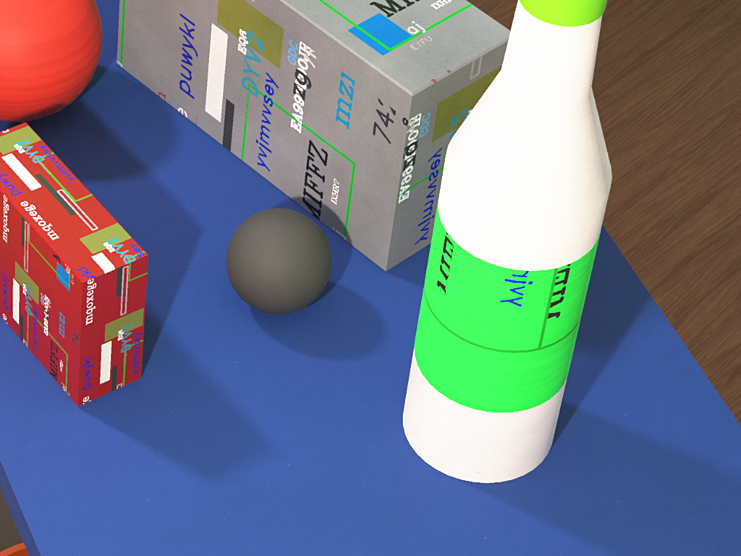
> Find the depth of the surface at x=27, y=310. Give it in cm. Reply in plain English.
As far as I can tell, the surface at x=27, y=310 is 100.7 centimeters from the camera.
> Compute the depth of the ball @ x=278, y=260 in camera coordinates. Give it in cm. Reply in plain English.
The estimated depth of the ball @ x=278, y=260 from the camera is 102.0 centimeters.
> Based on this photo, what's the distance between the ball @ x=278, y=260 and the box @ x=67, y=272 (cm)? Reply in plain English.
Going straight from the ball @ x=278, y=260 to the box @ x=67, y=272 covers 9.6 centimeters.
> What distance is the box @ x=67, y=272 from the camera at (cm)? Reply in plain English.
The range from the camera to the box @ x=67, y=272 is 96.2 centimeters.
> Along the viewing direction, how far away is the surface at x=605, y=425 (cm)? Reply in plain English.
The picture puts the surface at x=605, y=425 at a depth of 102.5 centimeters.
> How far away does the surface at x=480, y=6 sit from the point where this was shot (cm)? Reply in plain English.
The distance from the camera to the surface at x=480, y=6 is 299.0 centimeters.
